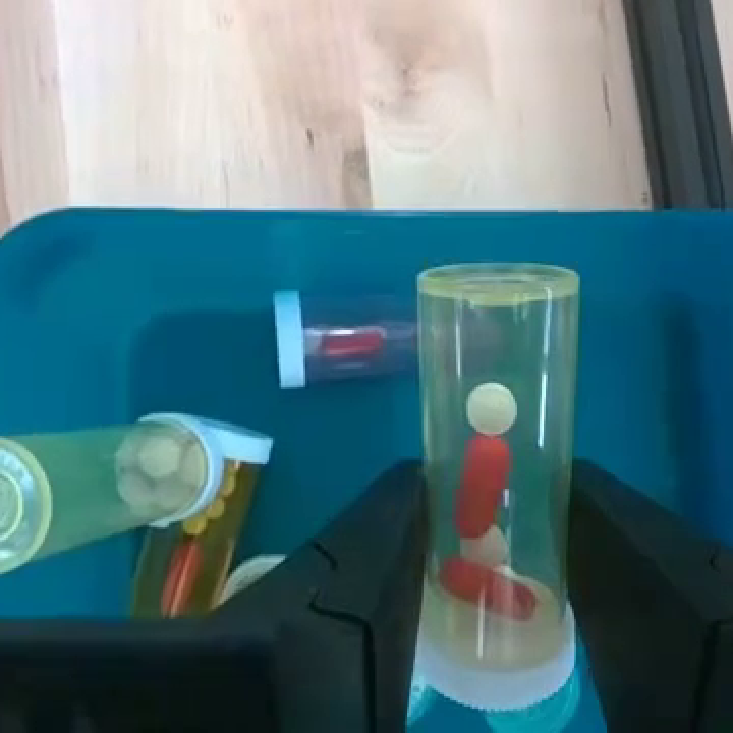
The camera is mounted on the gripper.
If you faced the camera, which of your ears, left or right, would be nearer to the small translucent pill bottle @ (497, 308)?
left

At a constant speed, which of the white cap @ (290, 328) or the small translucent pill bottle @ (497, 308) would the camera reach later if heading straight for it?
the white cap

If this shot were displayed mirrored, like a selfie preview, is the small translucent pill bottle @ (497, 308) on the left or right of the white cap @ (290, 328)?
left

